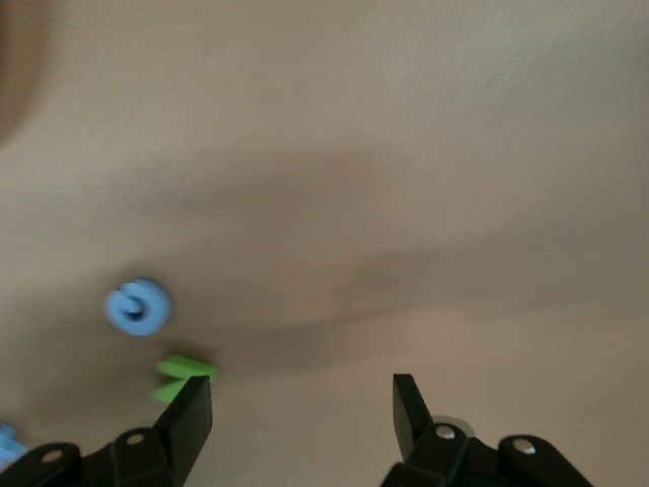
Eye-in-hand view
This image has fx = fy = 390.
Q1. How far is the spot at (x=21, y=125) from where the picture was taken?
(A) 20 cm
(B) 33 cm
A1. A

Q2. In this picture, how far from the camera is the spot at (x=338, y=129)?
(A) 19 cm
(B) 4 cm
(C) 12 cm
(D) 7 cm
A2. A

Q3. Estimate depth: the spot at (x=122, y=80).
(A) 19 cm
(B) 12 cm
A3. A

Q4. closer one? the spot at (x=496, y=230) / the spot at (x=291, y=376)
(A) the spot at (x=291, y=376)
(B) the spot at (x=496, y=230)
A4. B

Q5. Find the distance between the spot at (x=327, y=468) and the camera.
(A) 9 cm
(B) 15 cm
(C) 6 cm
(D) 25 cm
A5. D

